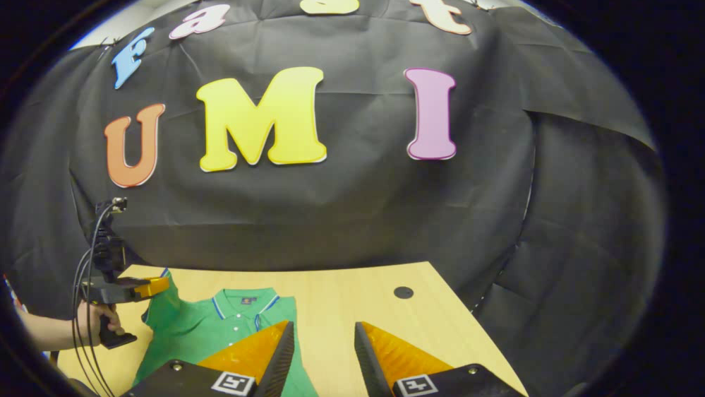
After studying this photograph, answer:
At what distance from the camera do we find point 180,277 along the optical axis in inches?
19.76

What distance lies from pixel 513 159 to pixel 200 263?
108.0 centimetres

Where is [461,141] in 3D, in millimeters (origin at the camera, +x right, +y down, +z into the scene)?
(313, -190, 574)

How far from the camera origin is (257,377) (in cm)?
6.2

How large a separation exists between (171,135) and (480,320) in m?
1.35

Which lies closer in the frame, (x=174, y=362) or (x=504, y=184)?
(x=174, y=362)

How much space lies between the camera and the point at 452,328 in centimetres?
38.0

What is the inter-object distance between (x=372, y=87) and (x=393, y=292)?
583 mm

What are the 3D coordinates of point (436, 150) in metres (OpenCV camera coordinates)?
(0.227, -0.149, 0.570)

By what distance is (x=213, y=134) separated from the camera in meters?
0.47

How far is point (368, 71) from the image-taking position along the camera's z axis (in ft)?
1.60

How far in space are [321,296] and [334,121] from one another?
1.586 feet

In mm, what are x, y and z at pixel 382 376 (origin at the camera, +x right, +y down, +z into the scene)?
(17, 88, 70)

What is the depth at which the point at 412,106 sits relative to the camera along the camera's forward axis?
52.9cm

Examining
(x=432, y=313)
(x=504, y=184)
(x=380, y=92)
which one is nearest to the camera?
(x=432, y=313)

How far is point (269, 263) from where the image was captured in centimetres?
58.5

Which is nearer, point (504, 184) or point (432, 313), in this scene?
point (432, 313)

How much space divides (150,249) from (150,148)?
368mm

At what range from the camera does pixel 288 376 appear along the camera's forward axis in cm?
25.9

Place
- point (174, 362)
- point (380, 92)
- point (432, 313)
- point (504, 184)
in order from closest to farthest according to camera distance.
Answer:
point (174, 362) → point (432, 313) → point (380, 92) → point (504, 184)

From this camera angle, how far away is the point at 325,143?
0.52 m

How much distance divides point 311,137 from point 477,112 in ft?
1.60

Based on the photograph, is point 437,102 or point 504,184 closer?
point 437,102
